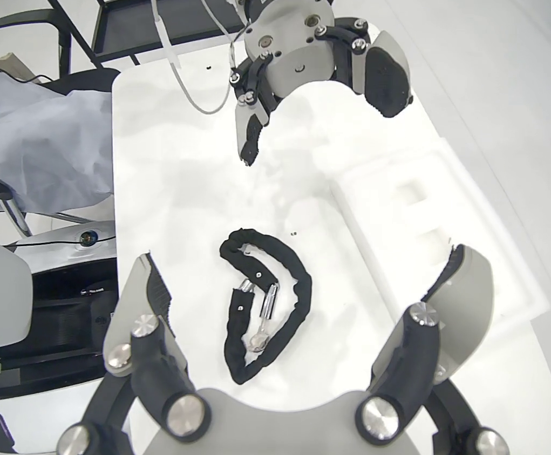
From the camera, pixel (105, 296) is more distant than pixel (507, 345) by 413mm.
From the camera, pixel (84, 348) is more distant than pixel (107, 174) by 145mm.
From the camera, pixel (53, 170) is more distant than pixel (401, 75) by 372mm.
A straight line from pixel (507, 345) to pixel (53, 170) would be 875mm long.
Taking depth into account, pixel (105, 296) and pixel (401, 75) are 867mm apart.
The range from the camera to pixel (489, 59) is 1293mm.
The real-world distance between pixel (107, 174) and pixel (489, 59) is approximately 1890mm.
